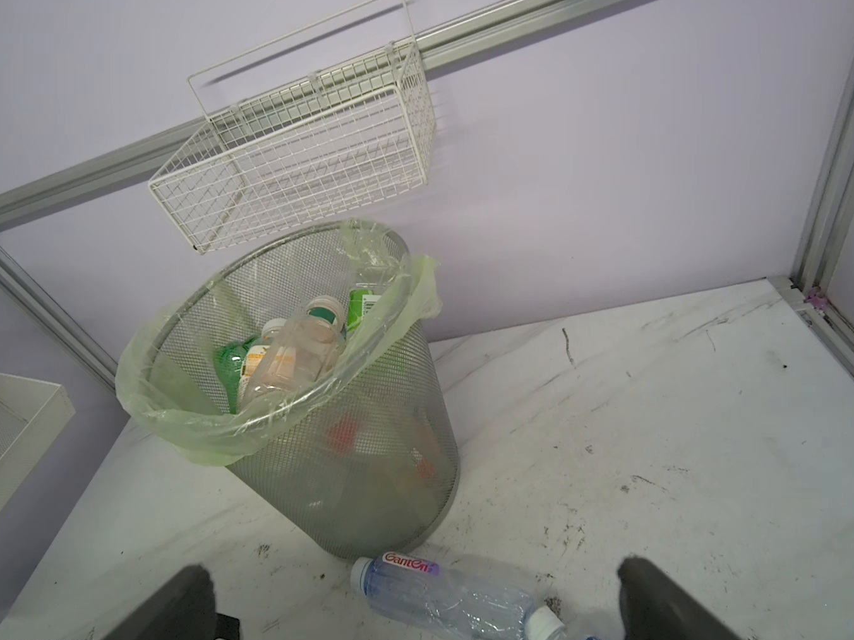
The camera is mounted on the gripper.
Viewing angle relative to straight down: 52 degrees
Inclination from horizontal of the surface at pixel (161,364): 75 degrees
